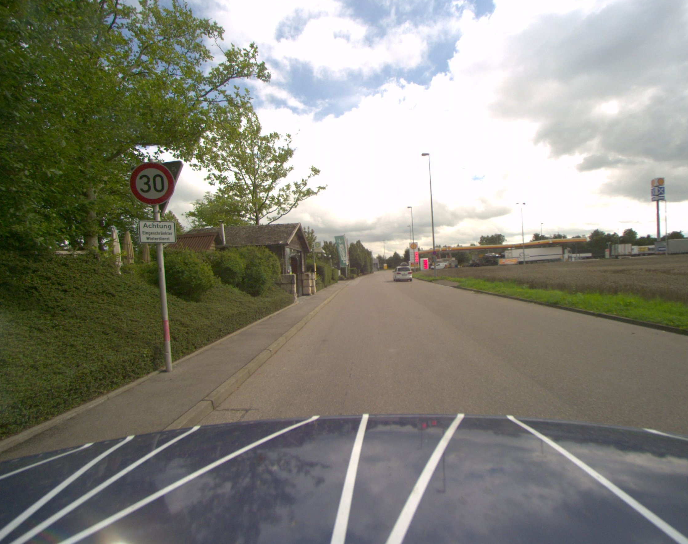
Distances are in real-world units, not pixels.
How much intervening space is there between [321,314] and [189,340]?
5.92 metres

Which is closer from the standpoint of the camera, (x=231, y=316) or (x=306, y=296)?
(x=231, y=316)

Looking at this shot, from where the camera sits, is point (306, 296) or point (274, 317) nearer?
point (274, 317)

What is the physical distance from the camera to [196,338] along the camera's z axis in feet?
17.0

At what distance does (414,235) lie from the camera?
50215 millimetres

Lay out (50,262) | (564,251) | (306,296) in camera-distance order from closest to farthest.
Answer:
(50,262)
(306,296)
(564,251)

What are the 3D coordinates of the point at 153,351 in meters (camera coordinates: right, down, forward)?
(-2.76, 1.15, 4.35)

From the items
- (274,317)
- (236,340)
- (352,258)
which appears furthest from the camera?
(352,258)

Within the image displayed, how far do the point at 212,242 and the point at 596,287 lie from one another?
13.3 m

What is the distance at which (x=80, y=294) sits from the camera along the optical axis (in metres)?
4.62

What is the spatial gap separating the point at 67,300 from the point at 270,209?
2143 centimetres

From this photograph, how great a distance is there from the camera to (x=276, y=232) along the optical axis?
45.4 feet

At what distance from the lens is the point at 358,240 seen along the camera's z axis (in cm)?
5806

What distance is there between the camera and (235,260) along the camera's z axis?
28.6 ft

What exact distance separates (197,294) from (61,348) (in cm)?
255

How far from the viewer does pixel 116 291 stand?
5.23 meters

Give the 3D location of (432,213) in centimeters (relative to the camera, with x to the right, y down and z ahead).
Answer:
(851, -560, 2625)

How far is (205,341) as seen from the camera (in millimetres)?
5507

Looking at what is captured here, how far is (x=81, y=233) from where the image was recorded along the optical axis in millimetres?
5362

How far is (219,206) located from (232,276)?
11646 millimetres

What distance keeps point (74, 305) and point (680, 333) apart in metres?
10.7

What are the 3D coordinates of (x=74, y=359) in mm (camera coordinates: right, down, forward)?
(-3132, 1028, 3558)
